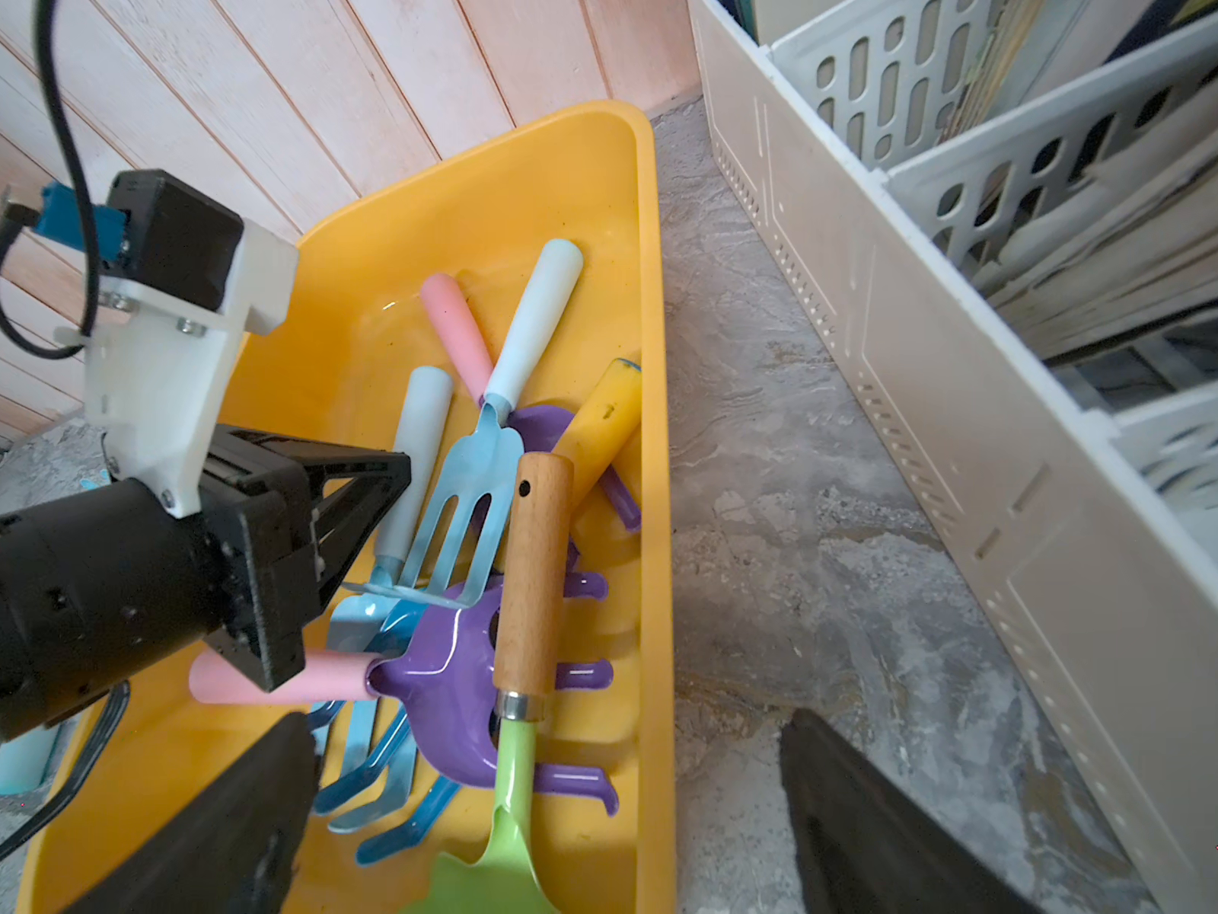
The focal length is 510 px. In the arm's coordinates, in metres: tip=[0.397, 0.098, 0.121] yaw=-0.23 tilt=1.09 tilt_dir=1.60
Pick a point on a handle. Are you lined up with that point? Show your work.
Handle: pixel (559, 268)
Going straight down, the gripper lands at: (691, 769)
Offset right in the image ≈ -0.037 m
Offset up in the image ≈ 0.227 m
Image right, in the arm's axes = (cos(yaw), sin(yaw)) = (cos(-0.23), sin(-0.23)) = (0.974, -0.228)
Image up, in the arm's axes = (-sin(yaw), cos(yaw)) = (0.228, 0.974)
Move = offset right × image right + offset up × image up = -0.037 × (0.974, -0.228) + 0.227 × (0.228, 0.974) = (0.016, 0.230) m
Target = tip + move = (0.397, 0.098) + (0.016, 0.230) = (0.413, 0.328) m
Length of the move = √(0.016² + 0.230²) = 0.231 m
Lined up (within 0.02 m)? 0.231 ≥ 0.02, so no
